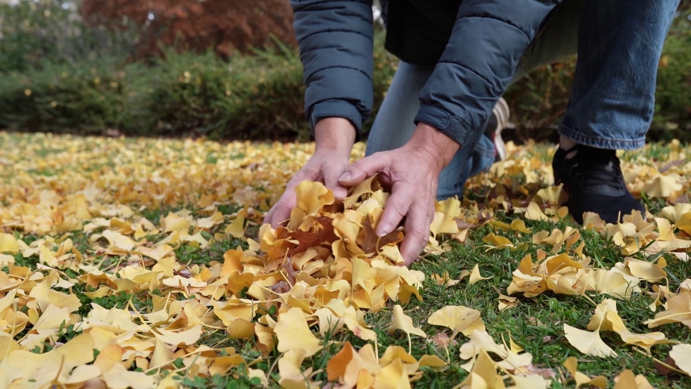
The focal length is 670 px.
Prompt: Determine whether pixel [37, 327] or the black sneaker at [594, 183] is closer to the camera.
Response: pixel [37, 327]

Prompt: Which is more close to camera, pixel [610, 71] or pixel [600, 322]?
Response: pixel [600, 322]

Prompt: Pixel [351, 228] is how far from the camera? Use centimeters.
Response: 85.6cm

